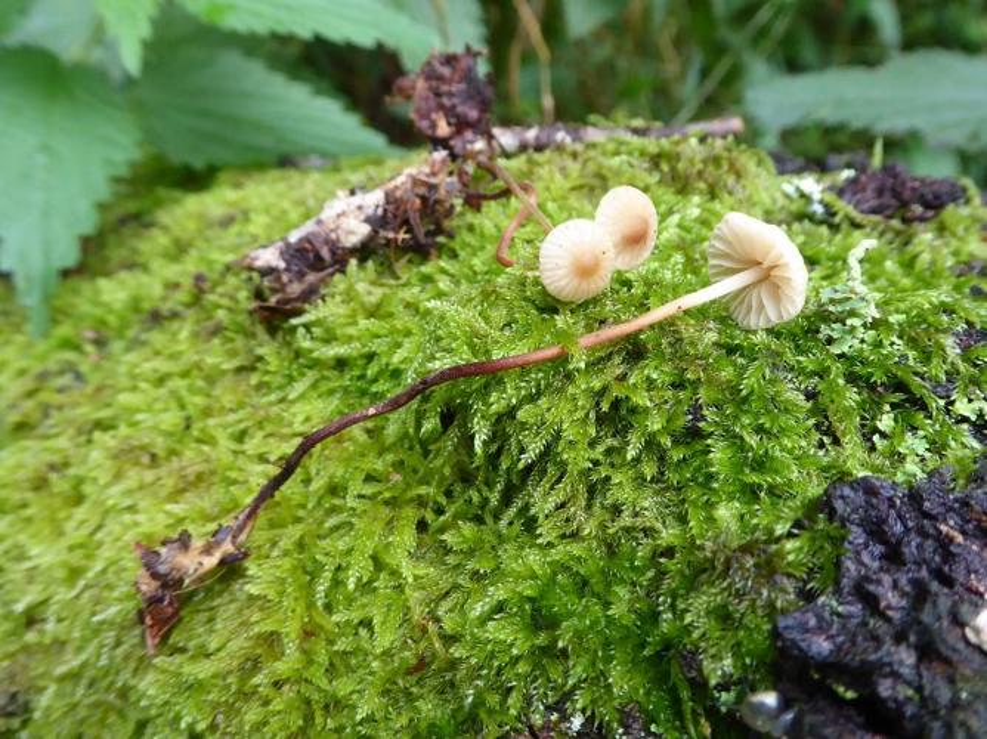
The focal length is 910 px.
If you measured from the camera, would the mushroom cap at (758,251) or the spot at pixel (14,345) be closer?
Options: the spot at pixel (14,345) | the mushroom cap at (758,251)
the mushroom cap at (758,251)
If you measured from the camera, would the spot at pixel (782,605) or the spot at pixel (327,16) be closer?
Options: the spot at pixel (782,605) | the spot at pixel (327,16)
the spot at pixel (782,605)
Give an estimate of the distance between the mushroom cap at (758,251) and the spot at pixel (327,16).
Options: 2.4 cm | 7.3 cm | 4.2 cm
7.3 cm
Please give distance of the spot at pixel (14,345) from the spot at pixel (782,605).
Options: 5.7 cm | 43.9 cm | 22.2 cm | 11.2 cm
11.2 cm
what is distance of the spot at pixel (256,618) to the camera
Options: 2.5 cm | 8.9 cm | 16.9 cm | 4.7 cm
8.9 cm
